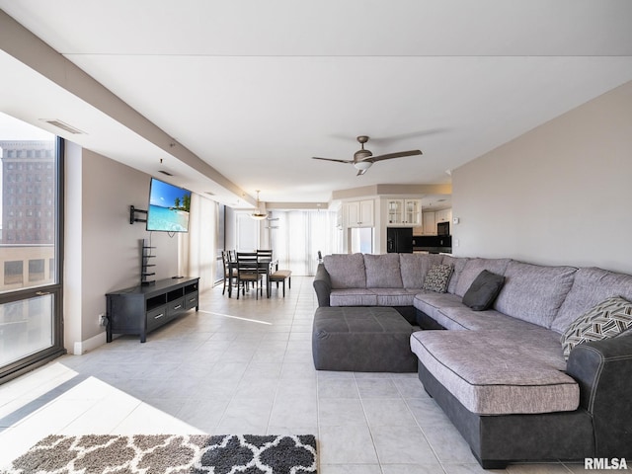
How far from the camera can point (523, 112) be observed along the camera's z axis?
269 cm

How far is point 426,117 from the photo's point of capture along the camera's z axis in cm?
284

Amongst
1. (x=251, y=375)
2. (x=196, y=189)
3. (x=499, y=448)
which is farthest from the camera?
(x=196, y=189)

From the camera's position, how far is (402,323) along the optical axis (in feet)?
8.92

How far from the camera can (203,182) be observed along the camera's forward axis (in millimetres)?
4832

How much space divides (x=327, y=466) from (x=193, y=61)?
2589 mm

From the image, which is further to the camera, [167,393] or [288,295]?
[288,295]

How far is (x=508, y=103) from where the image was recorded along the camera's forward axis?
8.28ft

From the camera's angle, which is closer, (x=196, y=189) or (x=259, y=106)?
(x=259, y=106)

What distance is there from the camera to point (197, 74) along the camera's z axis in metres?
2.05

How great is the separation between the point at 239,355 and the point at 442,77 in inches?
122

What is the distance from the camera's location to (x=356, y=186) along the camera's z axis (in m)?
6.42

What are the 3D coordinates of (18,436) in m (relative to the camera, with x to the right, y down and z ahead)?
(-1.78, 1.20, 1.67)

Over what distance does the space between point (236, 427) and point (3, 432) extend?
1419 mm

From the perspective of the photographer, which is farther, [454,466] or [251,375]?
[251,375]

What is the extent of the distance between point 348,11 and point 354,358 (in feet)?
8.28

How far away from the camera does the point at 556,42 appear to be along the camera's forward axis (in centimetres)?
173

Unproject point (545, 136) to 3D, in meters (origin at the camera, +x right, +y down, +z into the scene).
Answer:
(2.40, -1.05, 2.91)

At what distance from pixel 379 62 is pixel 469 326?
87.0 inches

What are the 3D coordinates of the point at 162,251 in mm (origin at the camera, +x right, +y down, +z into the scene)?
(-2510, 234, 4562)

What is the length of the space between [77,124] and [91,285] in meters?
1.69

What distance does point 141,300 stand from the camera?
10.6 ft

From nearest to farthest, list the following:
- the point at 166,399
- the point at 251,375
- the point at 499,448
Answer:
the point at 499,448
the point at 166,399
the point at 251,375
